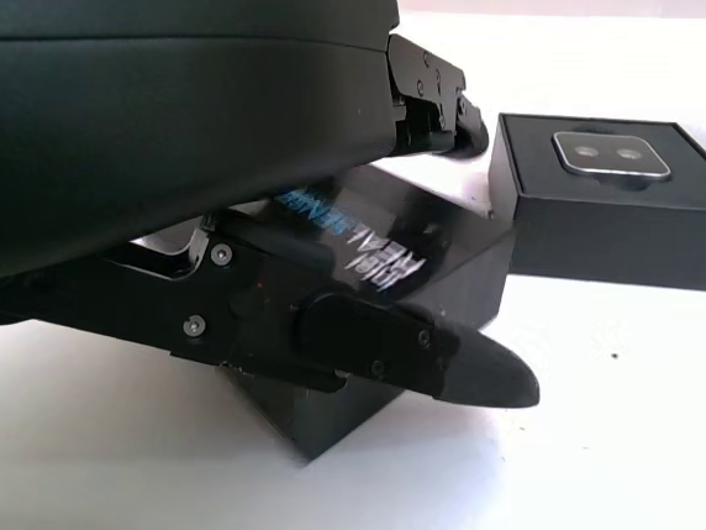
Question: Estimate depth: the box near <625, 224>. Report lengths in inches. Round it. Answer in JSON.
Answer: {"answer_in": 7}

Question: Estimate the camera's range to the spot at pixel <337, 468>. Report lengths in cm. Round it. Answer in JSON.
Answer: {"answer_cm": 13}

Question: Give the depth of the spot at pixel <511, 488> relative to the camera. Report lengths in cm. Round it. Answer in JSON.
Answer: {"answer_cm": 13}

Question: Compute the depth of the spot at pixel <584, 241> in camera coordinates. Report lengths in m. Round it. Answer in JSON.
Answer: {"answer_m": 0.18}

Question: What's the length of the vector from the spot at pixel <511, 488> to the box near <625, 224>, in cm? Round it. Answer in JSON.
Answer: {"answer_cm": 10}

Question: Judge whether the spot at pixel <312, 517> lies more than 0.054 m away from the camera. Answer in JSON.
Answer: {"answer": true}

